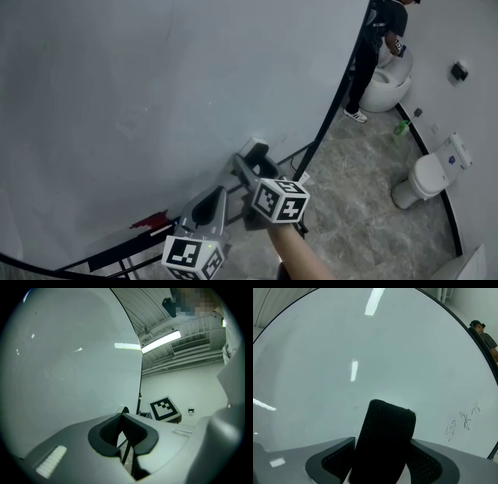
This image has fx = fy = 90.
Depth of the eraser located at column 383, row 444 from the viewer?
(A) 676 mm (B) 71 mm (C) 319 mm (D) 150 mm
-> B
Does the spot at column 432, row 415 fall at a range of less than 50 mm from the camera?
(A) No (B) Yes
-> A
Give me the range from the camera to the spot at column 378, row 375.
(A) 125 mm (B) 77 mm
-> A
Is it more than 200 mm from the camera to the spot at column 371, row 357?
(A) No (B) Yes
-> A
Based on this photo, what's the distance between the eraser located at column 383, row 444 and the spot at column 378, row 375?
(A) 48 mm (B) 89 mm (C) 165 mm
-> B
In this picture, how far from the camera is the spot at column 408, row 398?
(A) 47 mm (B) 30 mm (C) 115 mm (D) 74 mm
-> C
